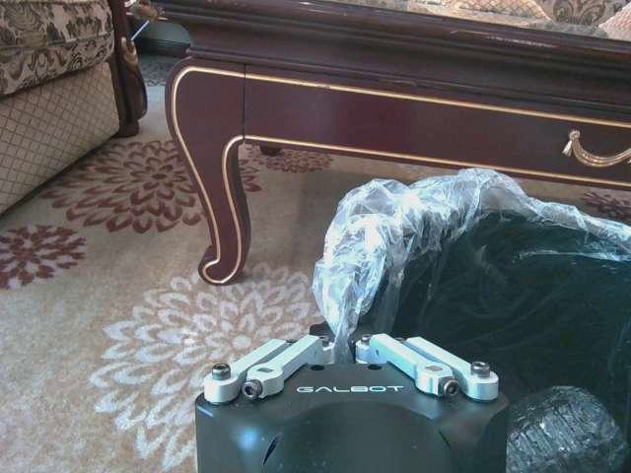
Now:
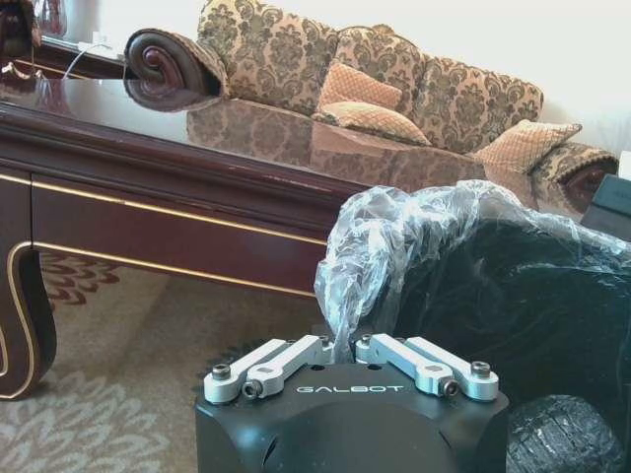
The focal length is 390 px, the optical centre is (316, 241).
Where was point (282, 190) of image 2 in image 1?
[495, 55]
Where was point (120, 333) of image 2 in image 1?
[282, 232]
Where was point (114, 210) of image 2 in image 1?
[320, 96]
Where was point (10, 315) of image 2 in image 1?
[221, 209]
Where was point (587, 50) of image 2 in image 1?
out of view
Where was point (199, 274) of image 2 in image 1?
[397, 155]
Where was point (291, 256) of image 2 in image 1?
[488, 130]
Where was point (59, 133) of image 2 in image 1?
[281, 16]
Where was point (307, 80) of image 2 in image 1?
out of view
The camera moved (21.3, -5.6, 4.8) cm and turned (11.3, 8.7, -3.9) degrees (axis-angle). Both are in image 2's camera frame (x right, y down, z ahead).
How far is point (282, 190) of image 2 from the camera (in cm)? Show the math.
Match in image 1: (495, 55)
Lens distortion: small
Without the rotation = (495, 55) rotated by (-11.3, -8.7, 3.9) degrees = (427, 159)
Disparity in x = 427 − 282 = 145 px
Pixels from centre = 427 − 316 = 111 px
Depth = (focal length × move right − pixels from centre × move ahead) / disparity = (390 × 21.3 − 111 × 4.8) / 145 = (8307 − 532.8) / 145 = 7774.2 / 145 = 53.6 cm
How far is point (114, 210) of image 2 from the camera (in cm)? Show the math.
Match in image 1: (320, 96)
Lens distortion: small
Without the rotation = (320, 96) rotated by (-11.3, -8.7, 3.9) degrees = (269, 176)
Disparity in x = 269 − 114 = 155 px
Pixels from centre = 269 − 316 = -47 px
Depth = (focal length × move right − pixels from centre × move ahead) / disparity = (390 × 21.3 − (-47) × 4.8) / 155 = (8307 − (-225.6)) / 155 = 8532.6 / 155 = 55.0 cm
